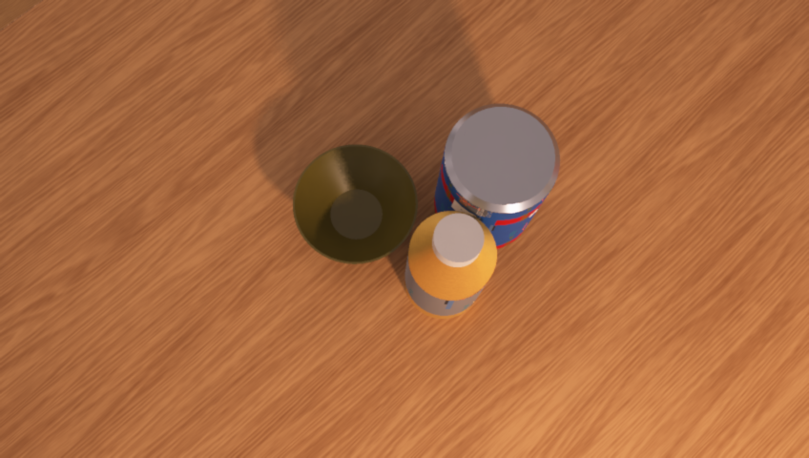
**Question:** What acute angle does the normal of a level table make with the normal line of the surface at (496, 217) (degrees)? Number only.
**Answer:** 89

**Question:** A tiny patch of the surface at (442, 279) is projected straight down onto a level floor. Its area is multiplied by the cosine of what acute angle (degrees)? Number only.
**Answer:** 60

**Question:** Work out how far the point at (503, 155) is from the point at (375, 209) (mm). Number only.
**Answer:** 135

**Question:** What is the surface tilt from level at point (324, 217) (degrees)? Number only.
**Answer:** 48

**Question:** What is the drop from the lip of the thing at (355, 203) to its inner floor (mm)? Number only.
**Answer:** 29

